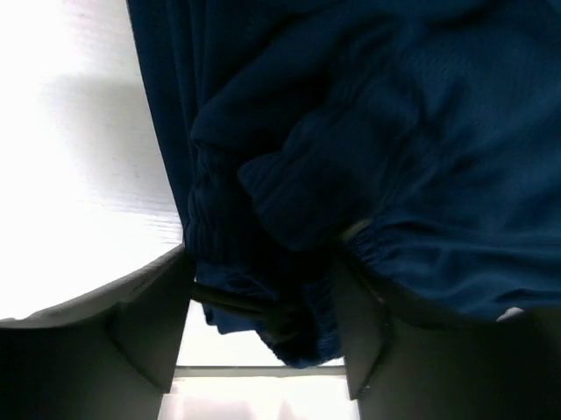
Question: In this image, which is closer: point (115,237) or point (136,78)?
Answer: Point (136,78), by the look of it.

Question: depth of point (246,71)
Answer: Approximately 10.7 centimeters.

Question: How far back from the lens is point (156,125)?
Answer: Somewhere near 12.7 centimeters.

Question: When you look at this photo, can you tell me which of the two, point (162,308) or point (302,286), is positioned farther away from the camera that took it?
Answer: I think point (302,286).

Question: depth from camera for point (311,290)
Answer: It's about 14.5 centimeters away.

